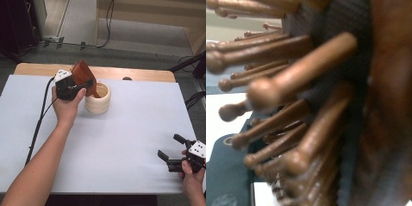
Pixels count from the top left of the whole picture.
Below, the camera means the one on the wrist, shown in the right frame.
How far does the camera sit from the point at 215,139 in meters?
0.254

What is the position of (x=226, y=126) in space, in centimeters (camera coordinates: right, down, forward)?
(-11.3, 3.3, 28.0)

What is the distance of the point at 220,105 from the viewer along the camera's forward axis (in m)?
0.323

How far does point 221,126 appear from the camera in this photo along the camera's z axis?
0.916ft

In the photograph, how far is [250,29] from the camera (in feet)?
4.565

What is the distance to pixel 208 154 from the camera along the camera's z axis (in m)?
0.232

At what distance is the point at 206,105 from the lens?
0.316 m

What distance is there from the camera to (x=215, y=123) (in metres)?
0.281

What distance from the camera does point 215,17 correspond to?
1237mm

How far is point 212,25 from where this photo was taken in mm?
1251
